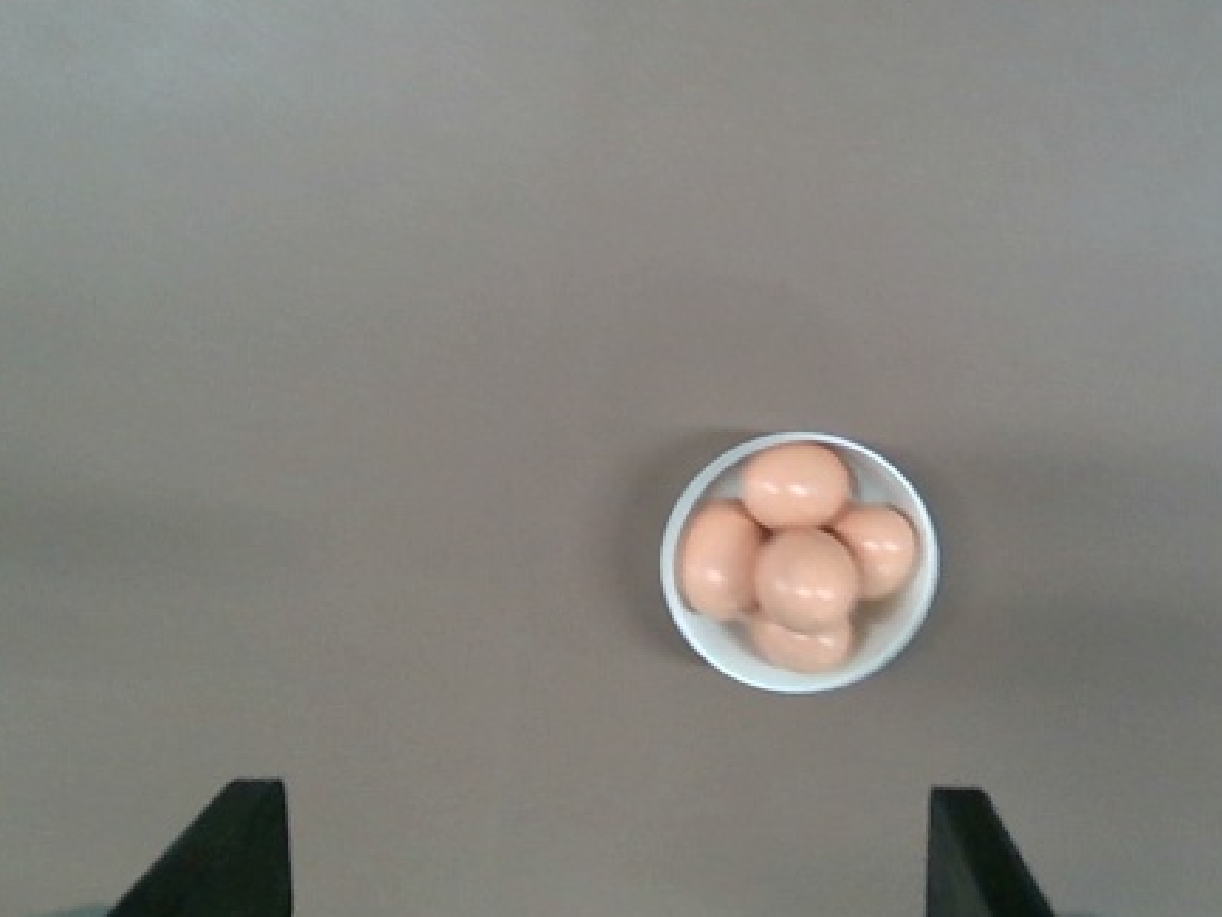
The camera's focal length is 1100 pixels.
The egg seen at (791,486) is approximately 5 centimeters in width.
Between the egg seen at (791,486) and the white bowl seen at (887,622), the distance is 8 centimeters.
